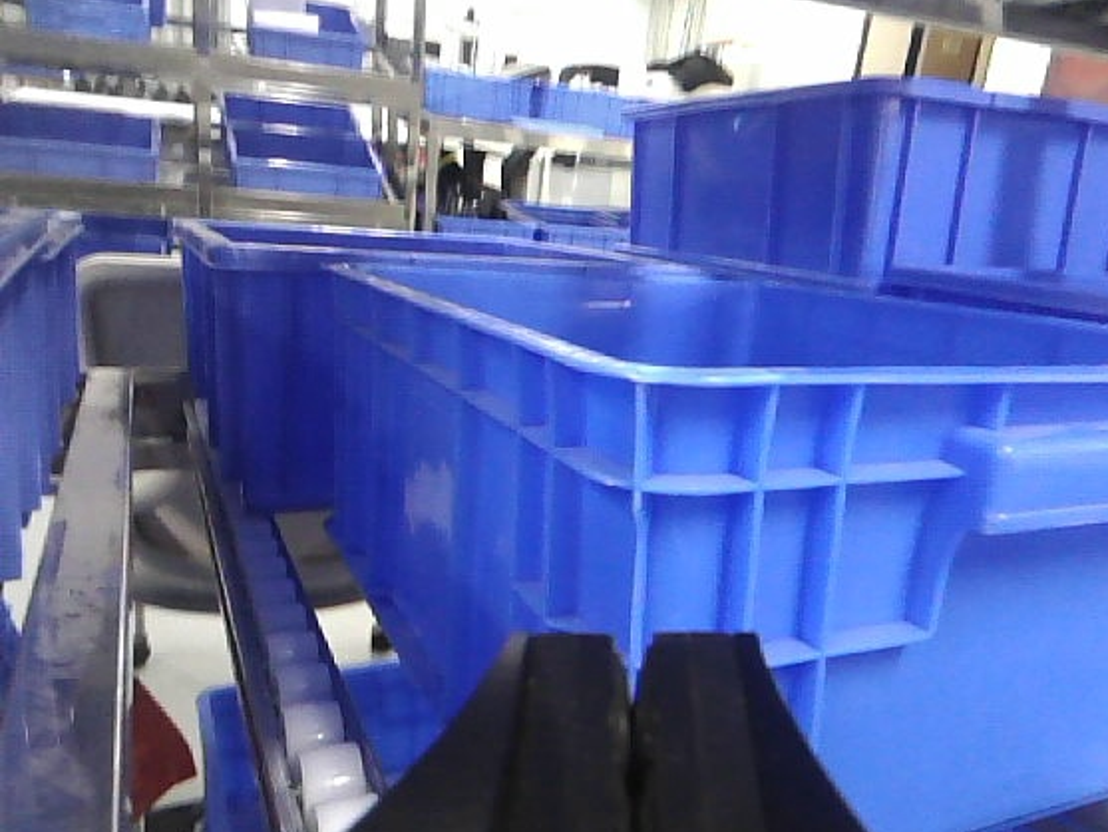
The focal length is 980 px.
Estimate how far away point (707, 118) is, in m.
1.049
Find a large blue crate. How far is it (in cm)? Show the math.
Position in the image: (860, 178)
Edges: (899, 80), (899, 263)
Size in the image = 263 - 80 = 183 px
Actual size ≈ 14.6 cm
Distance from the camera = focal length * actual size / size in the image = 980 * 14.6 / 183 = 78.2 cm
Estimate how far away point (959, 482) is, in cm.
28.9
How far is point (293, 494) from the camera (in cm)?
61.0
